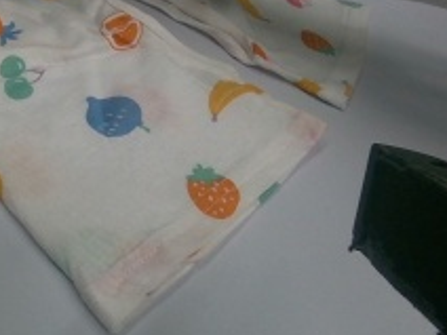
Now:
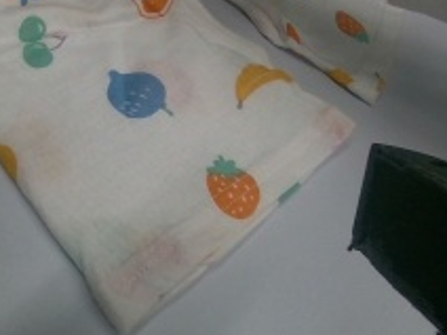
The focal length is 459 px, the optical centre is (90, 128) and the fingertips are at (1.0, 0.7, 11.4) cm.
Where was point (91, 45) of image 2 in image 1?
[68, 76]
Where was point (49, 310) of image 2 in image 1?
[39, 315]
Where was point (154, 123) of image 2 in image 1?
[133, 139]
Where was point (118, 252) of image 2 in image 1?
[104, 257]
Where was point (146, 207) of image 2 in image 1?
[129, 215]
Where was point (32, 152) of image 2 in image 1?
[17, 173]
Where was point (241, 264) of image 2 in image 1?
[227, 261]
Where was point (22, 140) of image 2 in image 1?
[6, 163]
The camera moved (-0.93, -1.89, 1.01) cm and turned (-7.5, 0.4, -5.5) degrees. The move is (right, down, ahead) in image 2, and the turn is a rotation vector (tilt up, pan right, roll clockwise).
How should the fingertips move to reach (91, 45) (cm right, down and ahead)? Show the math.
In image 1: (68, 76)
Lens distortion: small
With the camera's turn undone = (68, 76) rotated by (7.5, -0.4, 5.5) degrees = (72, 12)
Parallax in y = 12 - 45 = -33 px
Pixels from centre = 12 - 128 = -116 px
Depth = (focal length * move down - pixels from centre * move ahead) / parallax = (459 * (-1.89) - (-116) * 1.01) / (-33) = (-867.51 - (-117.16)) / (-33) = -750.35 / (-33) = 22.7 cm
Right of the camera = (x - centre x) * depth / focal length = (91 - 90) * 22.7 / 459 = 0.0 cm
Down from the camera = (y - centre y) * depth / focal length = (45 - 128) * 22.7 / 459 = -4.1 cm
From the fingertips = (right, down, depth) - fingertips = (0.0, -4.1, 22.7) - (1.0, 0.7, 11.4) = (-1.0, -4.8, 11.3) cm
Between the fingers? no
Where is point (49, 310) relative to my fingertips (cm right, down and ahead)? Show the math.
In image 1: (39, 315)
Lens distortion: small
With the camera's turn undone = (39, 315) rotated by (7.5, -0.4, 5.5) degrees = (24, 243)
Parallax in y = 243 - 310 = -67 px
Pixels from centre = 243 - 128 = 115 px
Depth = (focal length * move down - pixels from centre * move ahead) / parallax = (459 * (-1.89) - 115 * 1.01) / (-67) = (-867.51 - 116.15) / (-67) = -983.66 / (-67) = 14.7 cm
Right of the camera = (x - centre x) * depth / focal length = (49 - 90) * 14.7 / 459 = -1.3 cm
Down from the camera = (y - centre y) * depth / focal length = (310 - 128) * 14.7 / 459 = 5.8 cm
From the fingertips = (right, down, depth) - fingertips = (-1.3, 5.8, 14.7) - (1.0, 0.7, 11.4) = (-2.3, 5.1, 3.3) cm
Between the fingers? no
